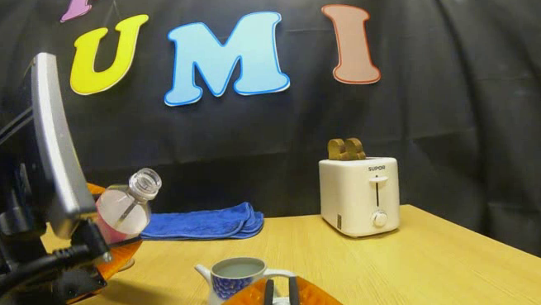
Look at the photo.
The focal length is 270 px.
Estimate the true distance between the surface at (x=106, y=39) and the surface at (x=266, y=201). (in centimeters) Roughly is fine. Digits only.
87
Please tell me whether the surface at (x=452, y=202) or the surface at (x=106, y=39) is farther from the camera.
surface at (x=106, y=39)
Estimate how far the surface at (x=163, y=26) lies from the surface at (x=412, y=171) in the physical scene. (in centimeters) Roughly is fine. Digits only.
96
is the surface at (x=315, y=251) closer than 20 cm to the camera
no
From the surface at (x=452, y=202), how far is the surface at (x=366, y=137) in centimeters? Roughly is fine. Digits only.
33
